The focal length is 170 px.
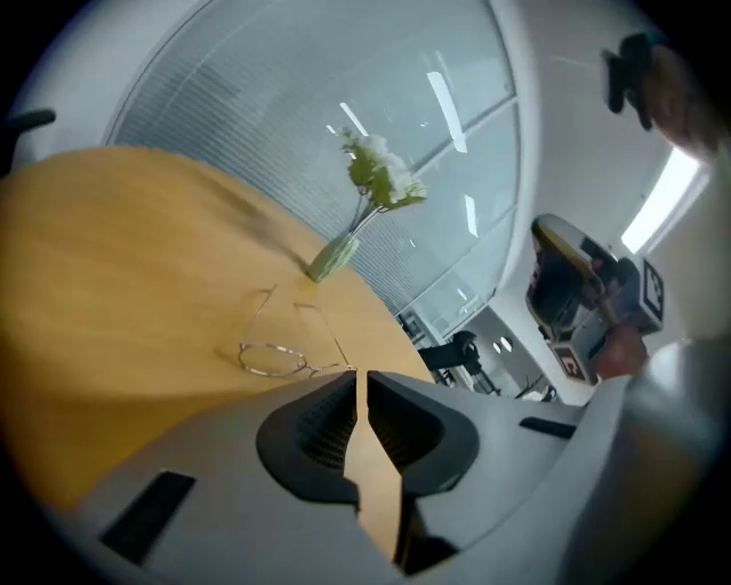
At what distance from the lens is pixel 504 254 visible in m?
2.064

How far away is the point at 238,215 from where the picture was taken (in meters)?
0.276

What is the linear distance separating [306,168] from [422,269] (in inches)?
43.75

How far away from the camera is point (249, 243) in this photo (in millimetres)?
249

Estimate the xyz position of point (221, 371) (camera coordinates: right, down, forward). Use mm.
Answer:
(-107, 61, 99)

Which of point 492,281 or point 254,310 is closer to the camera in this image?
point 254,310

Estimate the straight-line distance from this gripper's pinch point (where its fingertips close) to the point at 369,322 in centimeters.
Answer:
35.4

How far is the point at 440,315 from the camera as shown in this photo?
2.555 m

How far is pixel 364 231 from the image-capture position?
2.912 ft

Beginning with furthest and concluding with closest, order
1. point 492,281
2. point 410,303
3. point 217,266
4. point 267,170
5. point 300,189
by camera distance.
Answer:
1. point 492,281
2. point 410,303
3. point 300,189
4. point 267,170
5. point 217,266

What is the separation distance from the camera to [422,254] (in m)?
1.245

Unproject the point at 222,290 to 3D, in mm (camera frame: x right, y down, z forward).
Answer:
(-149, 1, 149)

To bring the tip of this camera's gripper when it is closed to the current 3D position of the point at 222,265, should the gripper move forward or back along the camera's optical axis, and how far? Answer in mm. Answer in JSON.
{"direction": "forward", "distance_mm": 60}

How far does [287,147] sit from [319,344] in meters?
0.674

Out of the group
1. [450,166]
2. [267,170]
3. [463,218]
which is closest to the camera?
[267,170]

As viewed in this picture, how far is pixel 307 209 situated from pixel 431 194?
0.691 meters

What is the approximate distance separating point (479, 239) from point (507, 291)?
129.21 inches

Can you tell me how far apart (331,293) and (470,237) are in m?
1.482

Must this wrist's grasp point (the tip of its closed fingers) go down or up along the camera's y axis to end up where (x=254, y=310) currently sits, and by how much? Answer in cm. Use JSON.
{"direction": "up", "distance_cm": 3.1}

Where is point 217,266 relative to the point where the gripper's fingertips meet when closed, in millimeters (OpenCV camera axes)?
(-179, -80, 53)

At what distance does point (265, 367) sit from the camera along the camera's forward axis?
13.5cm

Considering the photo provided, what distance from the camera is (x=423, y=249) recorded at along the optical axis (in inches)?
47.55

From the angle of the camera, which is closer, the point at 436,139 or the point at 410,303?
the point at 436,139

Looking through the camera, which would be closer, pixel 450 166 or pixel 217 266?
pixel 217 266

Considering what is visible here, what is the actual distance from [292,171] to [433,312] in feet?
7.351

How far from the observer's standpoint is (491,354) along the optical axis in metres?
3.754

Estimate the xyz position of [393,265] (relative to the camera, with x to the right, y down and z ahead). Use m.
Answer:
(0.196, -0.171, 1.192)
